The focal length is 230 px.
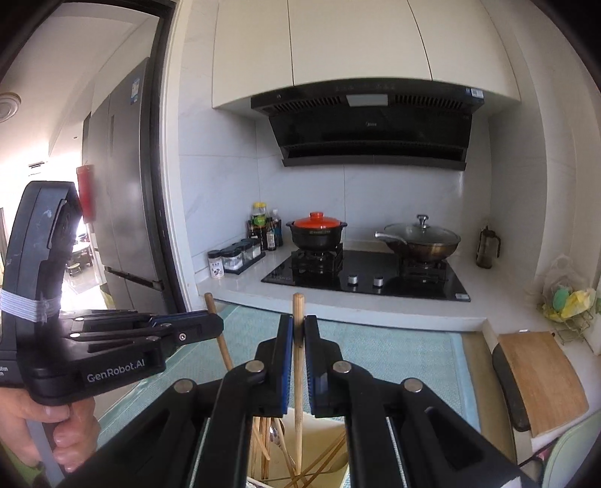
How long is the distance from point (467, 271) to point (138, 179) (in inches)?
56.61

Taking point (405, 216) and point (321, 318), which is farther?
point (405, 216)

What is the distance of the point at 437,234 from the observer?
72.3cm

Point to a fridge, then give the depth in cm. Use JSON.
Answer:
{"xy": [124, 210], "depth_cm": 85.4}

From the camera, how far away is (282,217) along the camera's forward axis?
1.275 meters

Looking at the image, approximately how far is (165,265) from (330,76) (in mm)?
942

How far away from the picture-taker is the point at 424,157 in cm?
83.9

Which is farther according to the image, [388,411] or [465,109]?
[465,109]

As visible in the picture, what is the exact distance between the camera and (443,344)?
516 millimetres

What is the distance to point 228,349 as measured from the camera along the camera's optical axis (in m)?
0.589

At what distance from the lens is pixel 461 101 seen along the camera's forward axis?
0.506m

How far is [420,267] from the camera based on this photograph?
768 millimetres

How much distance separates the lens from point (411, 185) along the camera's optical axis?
3.207ft

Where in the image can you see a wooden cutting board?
[541,379]

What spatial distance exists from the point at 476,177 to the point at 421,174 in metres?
0.303

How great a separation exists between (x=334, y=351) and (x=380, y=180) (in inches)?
43.34

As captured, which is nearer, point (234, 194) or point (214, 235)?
point (214, 235)

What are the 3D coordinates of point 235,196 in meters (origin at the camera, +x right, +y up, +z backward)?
(-0.298, 0.310, -1.070)

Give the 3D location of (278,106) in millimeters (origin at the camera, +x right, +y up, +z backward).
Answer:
(-73, 608, -769)
